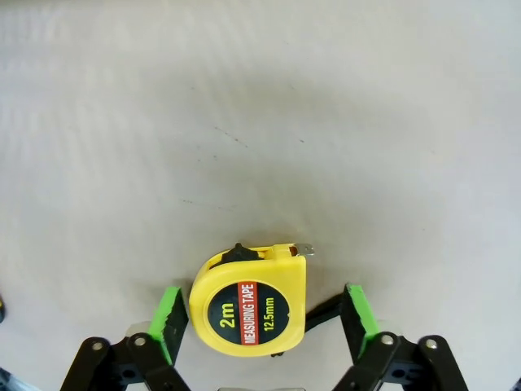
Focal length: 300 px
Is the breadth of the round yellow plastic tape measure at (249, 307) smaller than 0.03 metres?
no
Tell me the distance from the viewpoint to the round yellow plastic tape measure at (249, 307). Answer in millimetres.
133
